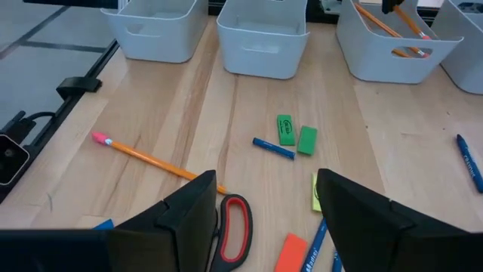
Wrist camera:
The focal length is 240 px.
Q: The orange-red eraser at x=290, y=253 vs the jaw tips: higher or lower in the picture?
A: lower
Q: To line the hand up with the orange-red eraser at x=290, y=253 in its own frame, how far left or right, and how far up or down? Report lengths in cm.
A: 3 centimetres right, 13 centimetres down
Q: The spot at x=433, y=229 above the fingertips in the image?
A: no
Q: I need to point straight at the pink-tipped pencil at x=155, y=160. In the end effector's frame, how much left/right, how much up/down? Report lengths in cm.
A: 11 centimetres left, 7 centimetres down
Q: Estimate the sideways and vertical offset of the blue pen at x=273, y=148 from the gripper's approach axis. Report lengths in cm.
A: 3 centimetres right, 6 centimetres down
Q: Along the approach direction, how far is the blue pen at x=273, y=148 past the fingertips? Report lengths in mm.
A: 187 millimetres
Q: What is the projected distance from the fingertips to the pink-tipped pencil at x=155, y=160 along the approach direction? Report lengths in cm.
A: 17 centimetres
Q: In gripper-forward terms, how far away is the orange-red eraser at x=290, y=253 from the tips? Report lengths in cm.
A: 8 centimetres
